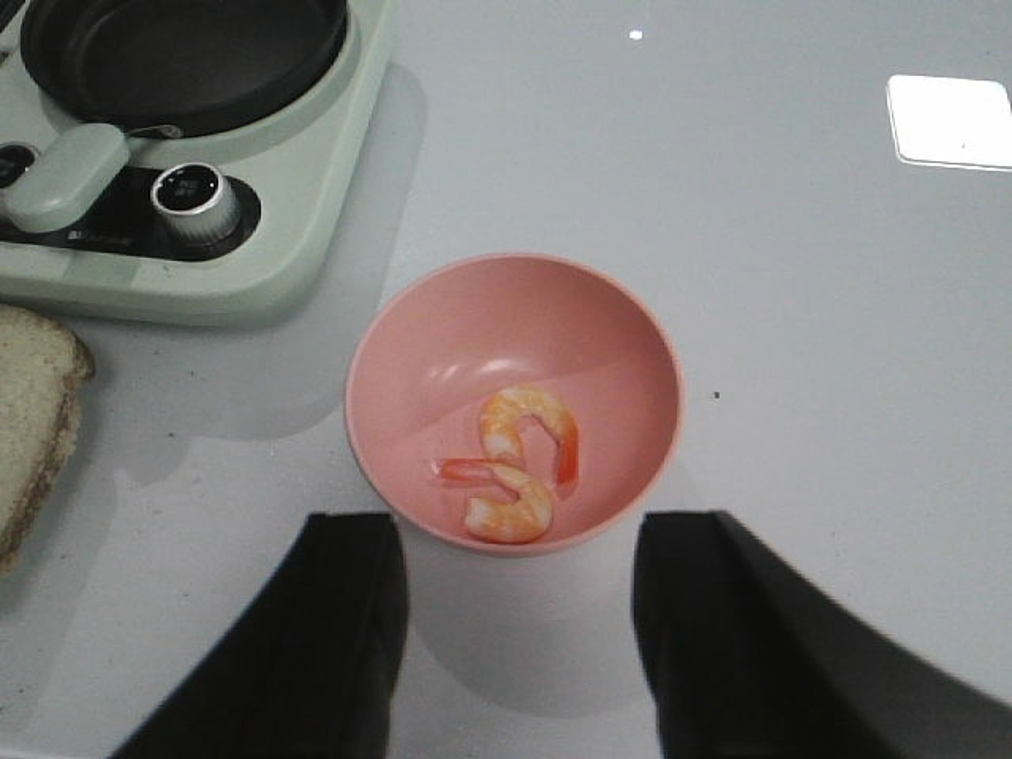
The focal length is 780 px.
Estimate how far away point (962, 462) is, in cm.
35.1
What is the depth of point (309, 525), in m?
0.111
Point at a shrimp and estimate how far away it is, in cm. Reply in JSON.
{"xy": [522, 521], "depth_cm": 31.9}
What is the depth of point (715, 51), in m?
0.497
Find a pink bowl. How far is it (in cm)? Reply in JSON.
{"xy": [500, 320], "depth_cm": 35.7}
